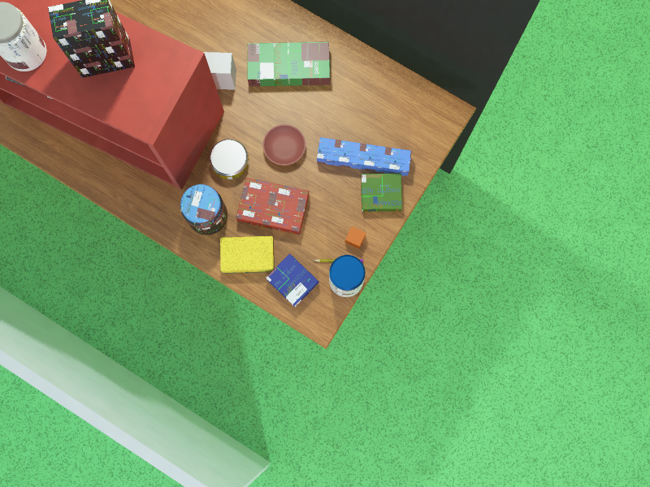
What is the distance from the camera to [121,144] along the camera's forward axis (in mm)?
1720

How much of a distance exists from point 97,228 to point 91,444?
2.106ft

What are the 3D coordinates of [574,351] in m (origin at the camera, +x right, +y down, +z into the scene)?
(0.740, 0.319, 2.505)

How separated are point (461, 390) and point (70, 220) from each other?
1.287 meters

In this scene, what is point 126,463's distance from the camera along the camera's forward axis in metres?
2.444

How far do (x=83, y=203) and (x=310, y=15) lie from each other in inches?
40.84

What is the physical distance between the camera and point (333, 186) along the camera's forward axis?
1875 mm

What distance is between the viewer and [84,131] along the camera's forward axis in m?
1.886

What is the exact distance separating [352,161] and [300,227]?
0.609 ft

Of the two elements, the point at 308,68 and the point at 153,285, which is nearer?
the point at 308,68

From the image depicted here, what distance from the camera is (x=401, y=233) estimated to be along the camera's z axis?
2575 millimetres

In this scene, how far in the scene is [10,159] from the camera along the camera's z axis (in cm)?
262.4

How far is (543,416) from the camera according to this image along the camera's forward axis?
2467mm

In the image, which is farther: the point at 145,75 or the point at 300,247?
the point at 300,247

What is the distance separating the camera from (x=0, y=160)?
2.623m

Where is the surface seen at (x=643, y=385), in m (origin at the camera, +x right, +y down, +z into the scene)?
(0.934, 0.419, 2.484)
